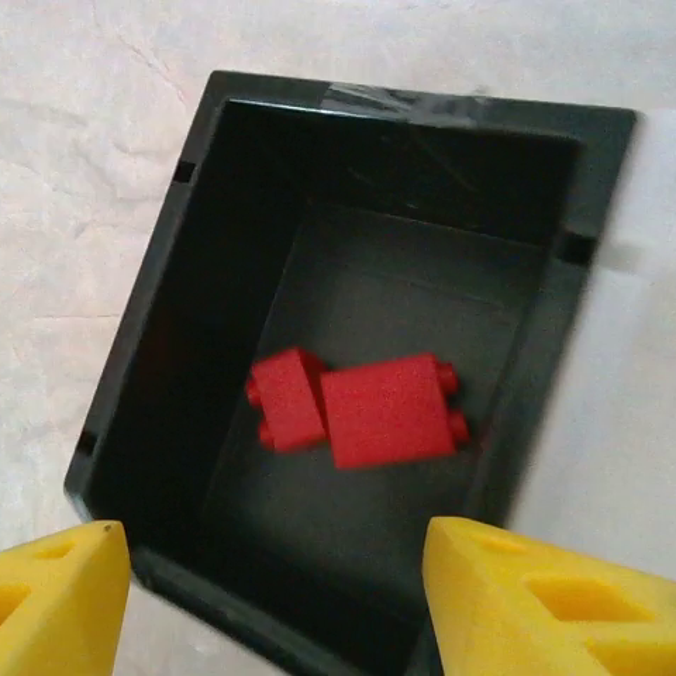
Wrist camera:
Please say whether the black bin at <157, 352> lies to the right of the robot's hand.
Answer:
no
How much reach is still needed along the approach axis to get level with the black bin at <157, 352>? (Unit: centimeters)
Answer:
8.9 cm
